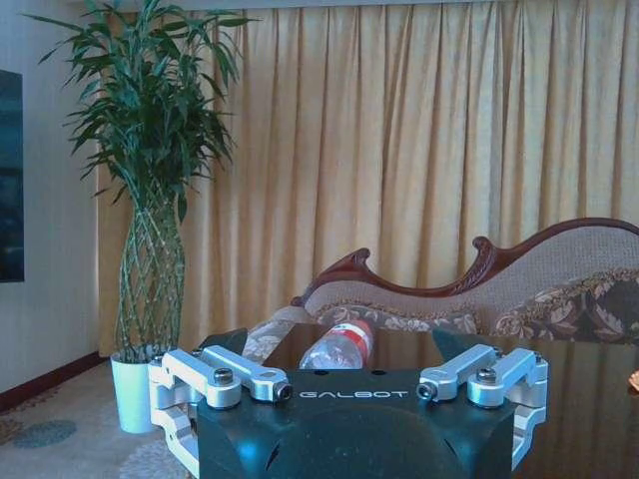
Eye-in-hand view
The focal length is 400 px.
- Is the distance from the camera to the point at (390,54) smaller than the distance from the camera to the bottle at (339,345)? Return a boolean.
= false
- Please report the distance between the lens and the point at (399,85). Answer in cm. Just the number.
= 238.8
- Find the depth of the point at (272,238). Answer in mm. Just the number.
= 2529
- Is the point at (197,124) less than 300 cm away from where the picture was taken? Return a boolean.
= true
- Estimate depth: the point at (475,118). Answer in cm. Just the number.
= 233.3
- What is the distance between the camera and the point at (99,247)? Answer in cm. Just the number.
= 265.4
